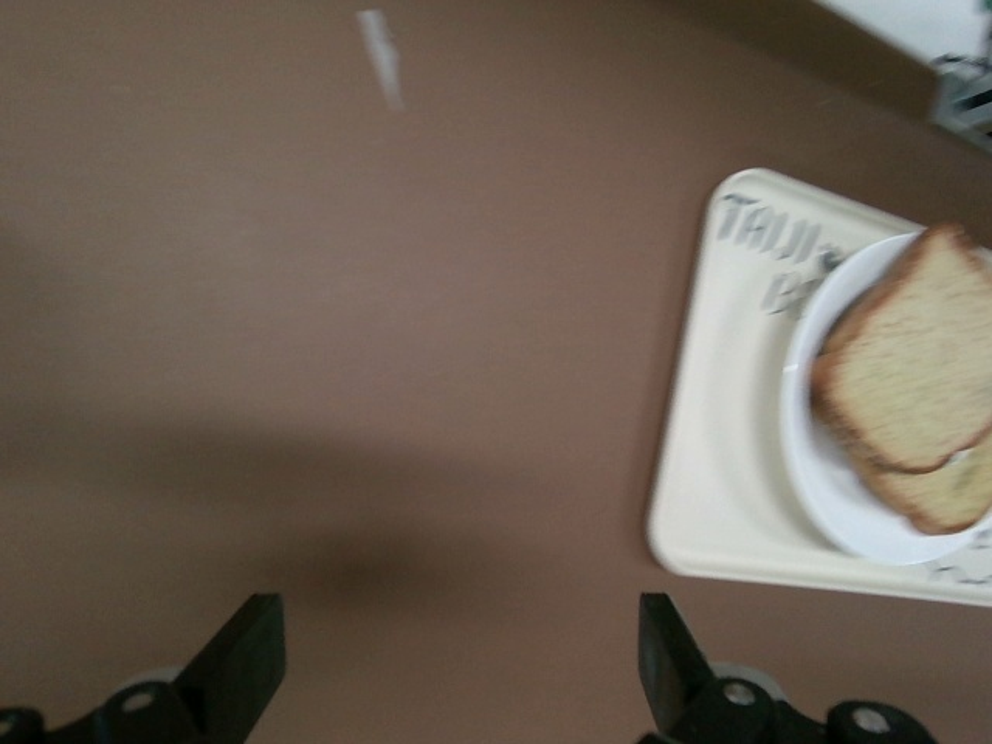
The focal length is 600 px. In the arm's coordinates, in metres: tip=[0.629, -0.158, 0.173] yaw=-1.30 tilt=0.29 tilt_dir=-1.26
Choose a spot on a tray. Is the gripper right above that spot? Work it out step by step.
Tray: at (729, 518)
Where the gripper would land: (391, 469)
Error right in the picture ≈ 0.221 m
Error up in the picture ≈ -0.051 m
Picture right, in the arm's axes = (cos(yaw), sin(yaw)) = (cos(-1.30), sin(-1.30)) = (0.267, -0.964)
Picture up, in the arm's axes = (-sin(yaw), cos(yaw)) = (0.964, 0.267)
Move = error right · picture right + error up · picture up = 0.221 · (0.267, -0.964) + (-0.051) · (0.964, 0.267) = (0.010, -0.227) m
Goal = tip + move = (0.629, -0.158) + (0.010, -0.227) = (0.639, -0.385) m
Length of the move = √(0.010² + (-0.227)²) = 0.227 m
Lined up (within 0.02 m)? 0.227 ≥ 0.02, so no
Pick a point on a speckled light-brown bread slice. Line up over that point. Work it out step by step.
Speckled light-brown bread slice: at (901, 380)
Where the gripper would land: (391, 469)
Error right in the picture ≈ 0.310 m
Error up in the picture ≈ 0.041 m
Picture right, in the arm's axes = (cos(yaw), sin(yaw)) = (cos(-1.30), sin(-1.30)) = (0.267, -0.964)
Picture up, in the arm's axes = (-sin(yaw), cos(yaw)) = (0.964, 0.267)
Move = error right · picture right + error up · picture up = 0.310 · (0.267, -0.964) + 0.041 · (0.964, 0.267) = (0.122, -0.288) m
Goal = tip + move = (0.629, -0.158) + (0.122, -0.288) = (0.751, -0.446) m
Length of the move = √(0.122² + (-0.288)²) = 0.313 m
Lined up before the move (within 0.02 m)? 0.313 ≥ 0.02, so no
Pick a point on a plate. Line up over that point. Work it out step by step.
Plate: at (842, 507)
Where the gripper would land: (391, 469)
Error right in the picture ≈ 0.317 m
Error up in the picture ≈ -0.054 m
Picture right, in the arm's axes = (cos(yaw), sin(yaw)) = (cos(-1.30), sin(-1.30)) = (0.267, -0.964)
Picture up, in the arm's axes = (-sin(yaw), cos(yaw)) = (0.964, 0.267)
Move = error right · picture right + error up · picture up = 0.317 · (0.267, -0.964) + (-0.054) · (0.964, 0.267) = (0.033, -0.320) m
Goal = tip + move = (0.629, -0.158) + (0.033, -0.320) = (0.662, -0.478) m
Length of the move = √(0.033² + (-0.320)²) = 0.322 m
Lined up before the move (within 0.02 m)? 0.322 ≥ 0.02, so no
